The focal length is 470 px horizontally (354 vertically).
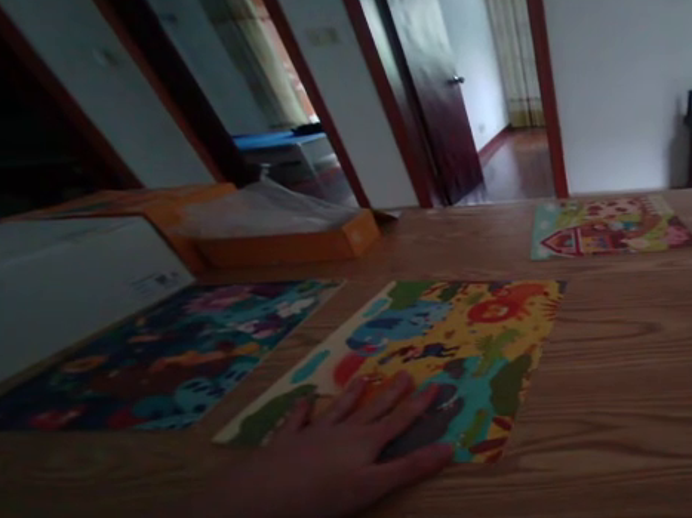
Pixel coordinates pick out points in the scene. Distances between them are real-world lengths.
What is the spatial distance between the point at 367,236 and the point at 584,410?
56.1 cm

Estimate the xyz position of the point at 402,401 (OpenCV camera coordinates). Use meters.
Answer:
(0.039, 0.152, 0.387)

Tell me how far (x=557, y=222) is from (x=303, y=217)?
369mm

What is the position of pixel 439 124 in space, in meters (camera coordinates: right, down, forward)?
(0.568, -1.136, 3.161)

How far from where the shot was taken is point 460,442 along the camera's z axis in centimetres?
32.2

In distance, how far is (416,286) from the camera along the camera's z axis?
0.609 meters

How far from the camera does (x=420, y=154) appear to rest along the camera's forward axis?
298.9 cm

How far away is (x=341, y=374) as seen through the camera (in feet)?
1.514

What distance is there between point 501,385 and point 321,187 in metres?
5.553

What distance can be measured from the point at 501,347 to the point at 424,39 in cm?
312.9

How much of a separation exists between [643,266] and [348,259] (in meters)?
0.445

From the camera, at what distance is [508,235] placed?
717 millimetres

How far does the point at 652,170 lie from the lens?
233.1cm

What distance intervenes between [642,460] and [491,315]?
26.1cm

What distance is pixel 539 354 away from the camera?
39.4cm

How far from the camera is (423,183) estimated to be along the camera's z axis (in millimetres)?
3175

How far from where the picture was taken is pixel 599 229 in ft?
2.115

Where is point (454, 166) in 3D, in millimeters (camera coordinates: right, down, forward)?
(721, -877, 3432)
